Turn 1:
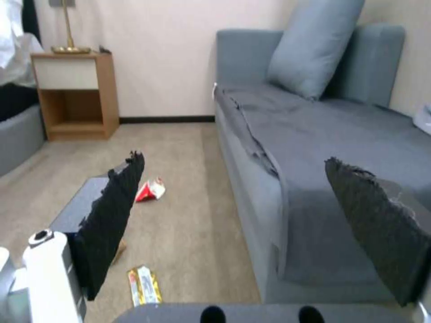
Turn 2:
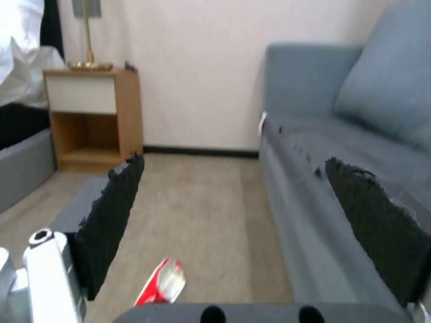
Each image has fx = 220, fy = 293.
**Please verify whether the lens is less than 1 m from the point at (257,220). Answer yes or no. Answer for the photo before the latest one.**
yes

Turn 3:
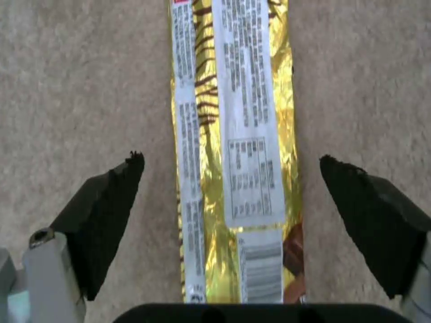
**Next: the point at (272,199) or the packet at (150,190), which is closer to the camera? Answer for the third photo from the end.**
point at (272,199)

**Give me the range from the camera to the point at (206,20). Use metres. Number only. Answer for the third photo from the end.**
1.71

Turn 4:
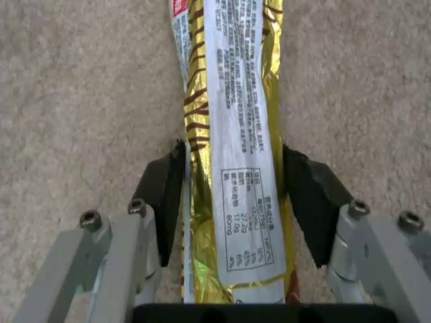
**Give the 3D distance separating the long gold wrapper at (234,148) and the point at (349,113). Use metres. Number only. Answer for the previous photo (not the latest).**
0.07

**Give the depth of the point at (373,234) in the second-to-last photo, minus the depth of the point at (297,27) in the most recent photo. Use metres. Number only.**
-0.04

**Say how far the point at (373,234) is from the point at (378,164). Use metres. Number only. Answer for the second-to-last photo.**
0.06

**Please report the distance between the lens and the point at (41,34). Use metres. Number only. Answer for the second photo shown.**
1.29

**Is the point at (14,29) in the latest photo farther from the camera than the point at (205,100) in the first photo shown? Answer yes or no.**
no

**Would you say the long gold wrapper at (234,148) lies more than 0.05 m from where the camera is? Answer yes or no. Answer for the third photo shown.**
yes

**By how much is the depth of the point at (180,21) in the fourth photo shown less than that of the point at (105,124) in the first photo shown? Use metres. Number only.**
1.42

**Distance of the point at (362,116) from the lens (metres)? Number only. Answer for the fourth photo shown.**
0.12

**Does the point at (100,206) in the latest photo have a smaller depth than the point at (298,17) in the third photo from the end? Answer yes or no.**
yes

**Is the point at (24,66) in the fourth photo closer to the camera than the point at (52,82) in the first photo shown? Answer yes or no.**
yes

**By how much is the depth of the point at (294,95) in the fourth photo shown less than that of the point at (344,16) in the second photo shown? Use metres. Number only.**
1.16

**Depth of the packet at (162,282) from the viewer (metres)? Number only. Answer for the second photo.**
0.64

